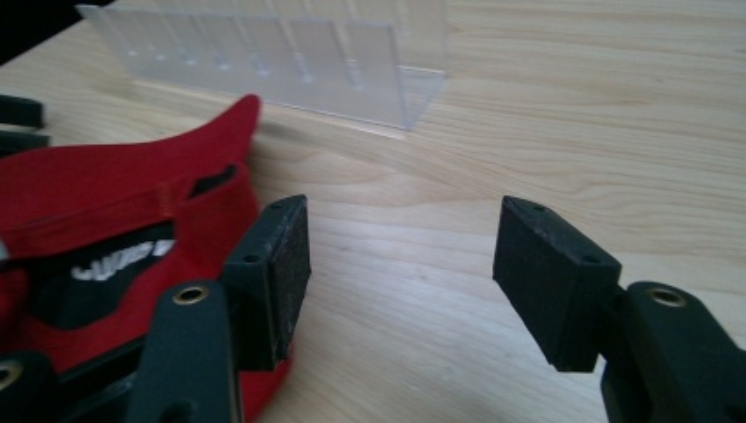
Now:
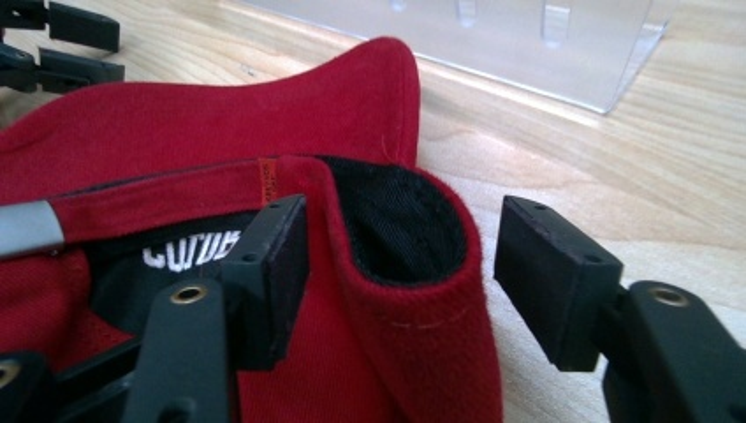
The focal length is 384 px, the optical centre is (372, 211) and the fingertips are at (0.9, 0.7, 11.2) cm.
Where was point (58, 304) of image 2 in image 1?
[2, 309]
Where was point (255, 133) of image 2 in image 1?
[161, 173]
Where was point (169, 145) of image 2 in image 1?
[91, 189]
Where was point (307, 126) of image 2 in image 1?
[198, 164]
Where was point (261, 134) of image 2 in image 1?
[165, 174]
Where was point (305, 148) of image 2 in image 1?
[195, 179]
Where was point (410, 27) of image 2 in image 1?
[275, 85]
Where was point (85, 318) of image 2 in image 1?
[25, 320]
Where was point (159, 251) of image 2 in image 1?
[85, 267]
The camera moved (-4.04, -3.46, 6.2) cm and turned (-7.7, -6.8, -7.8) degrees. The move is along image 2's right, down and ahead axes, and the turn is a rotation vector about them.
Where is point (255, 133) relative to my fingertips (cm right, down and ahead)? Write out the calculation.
In image 1: (161, 173)
Lens distortion: small
Without the rotation = (161, 173) rotated by (7.7, 6.8, 7.8) degrees = (222, 99)
Disparity in y = 99 - 133 = -34 px
Pixels from centre = 99 - 211 = -112 px
Depth = (focal length · move down - pixels from centre · move ahead) / disparity = (384 · (-3.46) - (-112) · 6.2) / (-34) = (-1328.64 - (-694.4)) / (-34) = -634.24 / (-34) = 18.7 cm
Right of the camera = (x - centre x) · depth / focal length = (255 - 372) · 18.7 / 384 = -5.7 cm
Down from the camera = (y - centre y) · depth / focal length = (133 - 211) · 18.7 / 384 = -3.8 cm
Offset = (right, down, depth) - fingertips = (-5.7, -3.8, 18.7) - (0.9, 0.7, 11.2) = (-6.6, -4.5, 7.5) cm
Between the fingers? no
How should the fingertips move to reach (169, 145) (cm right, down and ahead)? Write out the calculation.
In image 1: (91, 189)
Lens distortion: small
Without the rotation = (91, 189) rotated by (7.7, 6.8, 7.8) degrees = (159, 107)
Disparity in y = 107 - 145 = -38 px
Pixels from centre = 107 - 211 = -104 px
Depth = (focal length · move down - pixels from centre · move ahead) / disparity = (384 · (-3.46) - (-104) · 6.2) / (-38) = (-1328.64 - (-644.8)) / (-38) = -683.84 / (-38) = 18.0 cm
Right of the camera = (x - centre x) · depth / focal length = (169 - 372) · 18.0 / 384 = -9.5 cm
Down from the camera = (y - centre y) · depth / focal length = (145 - 211) · 18.0 / 384 = -3.1 cm
Offset = (right, down, depth) - fingertips = (-9.5, -3.1, 18.0) - (0.9, 0.7, 11.2) = (-10.4, -3.8, 6.8) cm
Between the fingers? no
